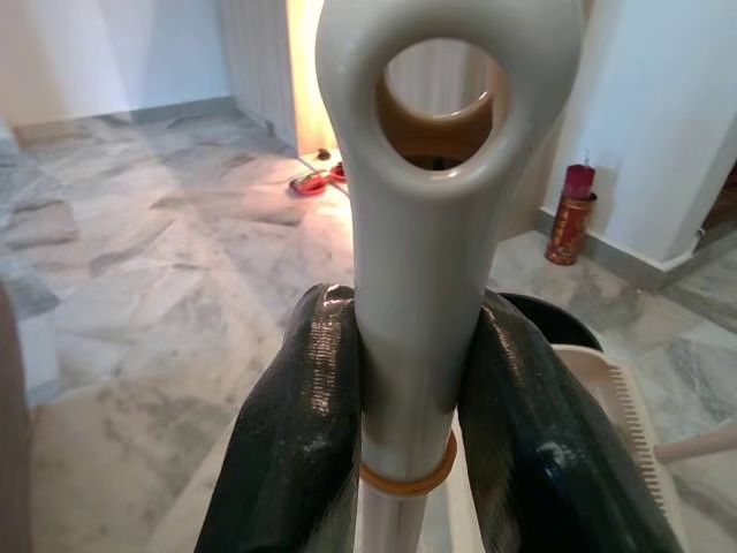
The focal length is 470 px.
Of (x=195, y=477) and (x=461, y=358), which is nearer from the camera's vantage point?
(x=461, y=358)

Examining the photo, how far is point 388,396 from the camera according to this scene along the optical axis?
0.082 m

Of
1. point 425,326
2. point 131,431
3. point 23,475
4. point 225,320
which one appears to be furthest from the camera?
point 225,320

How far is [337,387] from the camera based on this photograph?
0.065m

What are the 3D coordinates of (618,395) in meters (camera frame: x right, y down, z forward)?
(0.288, 0.142, 0.553)

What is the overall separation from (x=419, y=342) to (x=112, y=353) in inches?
48.81

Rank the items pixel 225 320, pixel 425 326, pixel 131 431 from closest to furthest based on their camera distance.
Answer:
pixel 425 326, pixel 131 431, pixel 225 320

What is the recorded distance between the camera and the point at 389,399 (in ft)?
0.270

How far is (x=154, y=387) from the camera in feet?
3.417

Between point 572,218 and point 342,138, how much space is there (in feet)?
4.753

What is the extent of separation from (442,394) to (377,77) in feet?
0.173

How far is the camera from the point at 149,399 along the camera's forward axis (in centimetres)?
101.7

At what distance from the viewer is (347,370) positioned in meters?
0.069

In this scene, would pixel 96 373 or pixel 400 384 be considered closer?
pixel 400 384

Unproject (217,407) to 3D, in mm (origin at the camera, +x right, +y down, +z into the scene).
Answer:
(-334, 282, 1006)

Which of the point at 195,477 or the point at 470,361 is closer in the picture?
the point at 470,361

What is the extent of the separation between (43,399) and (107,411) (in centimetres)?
15.5

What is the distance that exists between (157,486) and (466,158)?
3.251ft

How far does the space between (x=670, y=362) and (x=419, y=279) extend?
4.280ft

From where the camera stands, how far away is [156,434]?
0.948m

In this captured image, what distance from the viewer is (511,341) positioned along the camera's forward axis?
0.072 metres

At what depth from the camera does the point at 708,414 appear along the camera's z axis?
1014 millimetres

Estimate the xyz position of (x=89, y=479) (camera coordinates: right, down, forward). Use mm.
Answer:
(-530, 381, 874)
